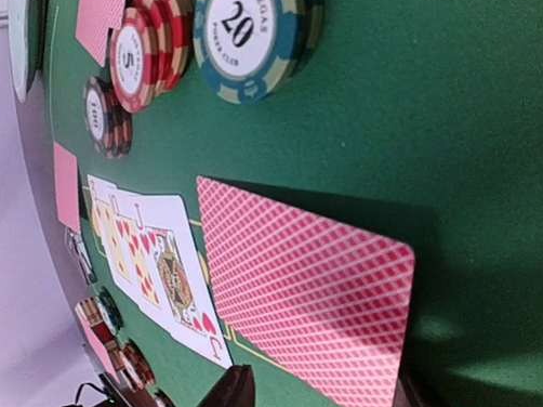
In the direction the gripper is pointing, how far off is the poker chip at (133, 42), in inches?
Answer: In the pointing direction, the distance still to close between the jaws and the poker chip at (133, 42) is 2.4 inches.
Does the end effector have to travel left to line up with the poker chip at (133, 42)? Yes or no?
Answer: yes
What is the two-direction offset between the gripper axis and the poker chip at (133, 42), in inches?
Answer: To line the gripper up with the poker chip at (133, 42) in its own frame, it should move 2.6 inches left and 3.5 inches up.
